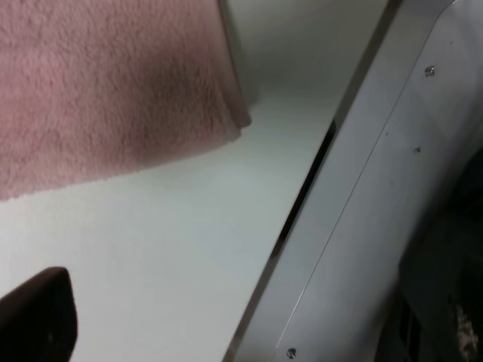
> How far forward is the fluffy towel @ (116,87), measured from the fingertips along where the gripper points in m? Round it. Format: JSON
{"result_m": 0.08}
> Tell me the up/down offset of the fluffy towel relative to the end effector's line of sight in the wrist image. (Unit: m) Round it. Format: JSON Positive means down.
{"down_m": -0.04}
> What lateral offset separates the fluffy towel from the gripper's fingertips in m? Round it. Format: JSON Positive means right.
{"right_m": -0.05}
